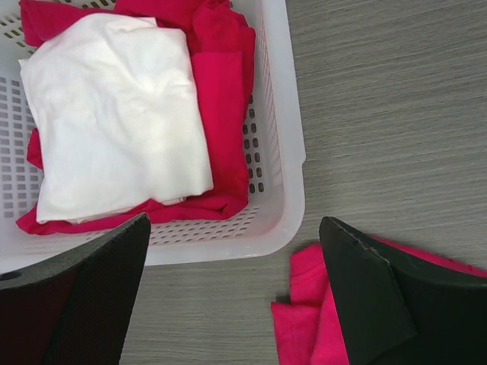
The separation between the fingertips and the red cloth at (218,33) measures 206 millimetres.
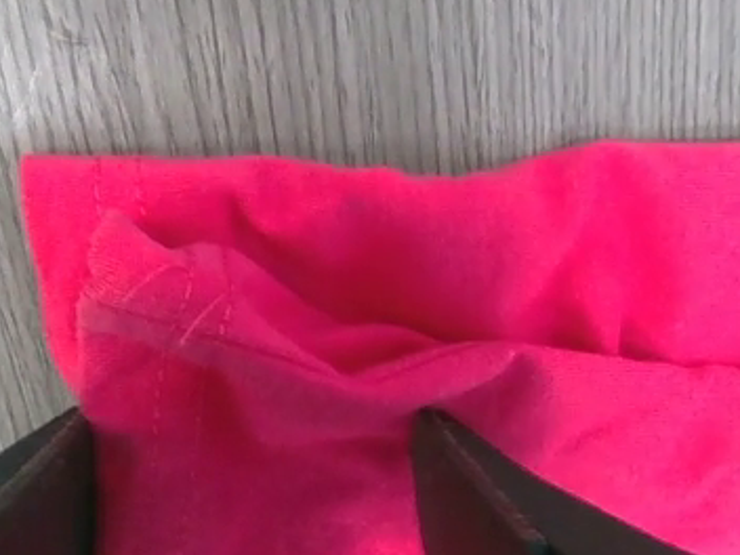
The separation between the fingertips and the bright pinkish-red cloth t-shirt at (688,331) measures 83 millimetres.
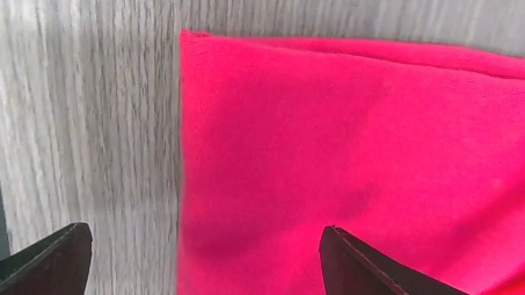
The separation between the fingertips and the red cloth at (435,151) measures 87 millimetres.
